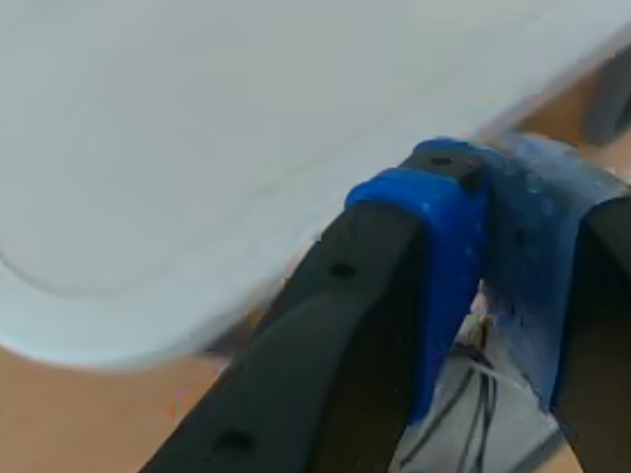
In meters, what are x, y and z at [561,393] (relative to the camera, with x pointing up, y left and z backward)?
(-0.020, -0.031, -0.114)

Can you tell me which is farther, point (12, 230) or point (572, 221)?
point (12, 230)

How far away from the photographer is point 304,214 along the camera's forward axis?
0.283m

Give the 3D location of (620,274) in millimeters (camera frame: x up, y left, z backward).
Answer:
(-4, -32, -94)

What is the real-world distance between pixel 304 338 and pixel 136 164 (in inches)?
8.55

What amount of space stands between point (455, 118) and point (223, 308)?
9.3cm

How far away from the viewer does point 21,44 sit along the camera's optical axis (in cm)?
30.5

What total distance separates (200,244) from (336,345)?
0.672 ft

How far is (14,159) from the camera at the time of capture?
0.297 m

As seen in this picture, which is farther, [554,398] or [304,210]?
[304,210]

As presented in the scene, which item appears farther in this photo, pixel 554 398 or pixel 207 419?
pixel 554 398

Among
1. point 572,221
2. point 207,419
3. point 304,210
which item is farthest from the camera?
point 304,210

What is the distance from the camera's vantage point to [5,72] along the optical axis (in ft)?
0.995

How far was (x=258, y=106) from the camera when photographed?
29.1cm

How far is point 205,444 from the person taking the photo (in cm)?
7.4

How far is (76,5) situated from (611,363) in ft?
0.830

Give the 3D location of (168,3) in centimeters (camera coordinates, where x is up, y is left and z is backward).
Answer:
(7.8, 4.9, -30.2)

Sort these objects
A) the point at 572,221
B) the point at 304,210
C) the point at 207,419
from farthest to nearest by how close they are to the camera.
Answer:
1. the point at 304,210
2. the point at 572,221
3. the point at 207,419

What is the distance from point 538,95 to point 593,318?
0.645 feet

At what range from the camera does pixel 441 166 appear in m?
0.123

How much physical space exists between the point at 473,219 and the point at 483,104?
16.4 centimetres

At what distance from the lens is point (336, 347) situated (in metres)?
0.084

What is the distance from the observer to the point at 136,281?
28.6 cm
